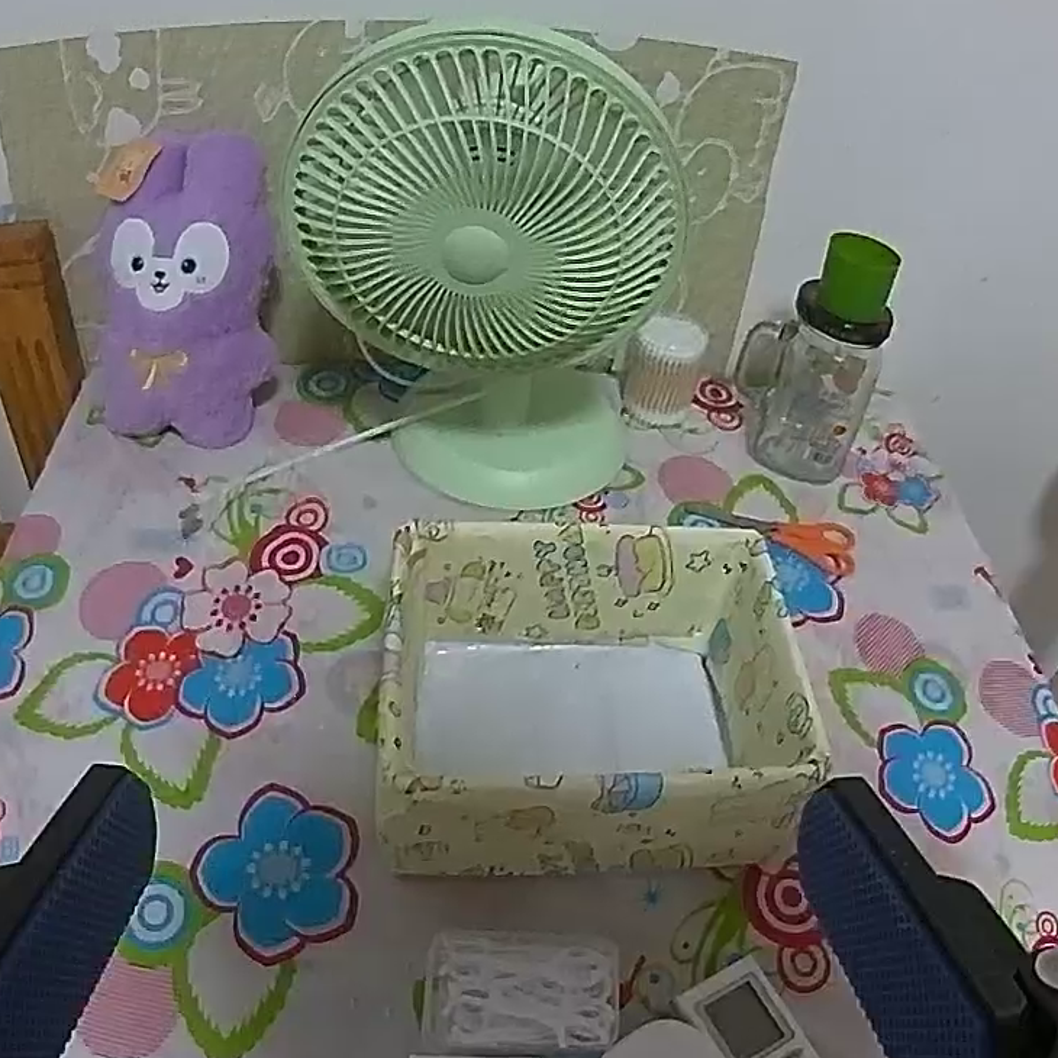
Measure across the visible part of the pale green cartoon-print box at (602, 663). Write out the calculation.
Actual size ≈ 17.6 cm
Edges: (602, 526), (602, 870)
Apparent size = 870 − 526 = 344 px
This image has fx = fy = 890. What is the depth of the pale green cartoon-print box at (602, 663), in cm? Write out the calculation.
Depth = focal length × actual size / apparent size = 890 × 17.6 / 344 = 45.5 cm
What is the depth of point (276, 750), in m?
0.466
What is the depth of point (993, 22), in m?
0.529
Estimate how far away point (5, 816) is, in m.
0.417
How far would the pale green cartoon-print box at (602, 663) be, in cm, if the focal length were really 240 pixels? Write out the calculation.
Depth = focal length × actual size / apparent size = 240 × 17.6 / 344 = 12.3 cm
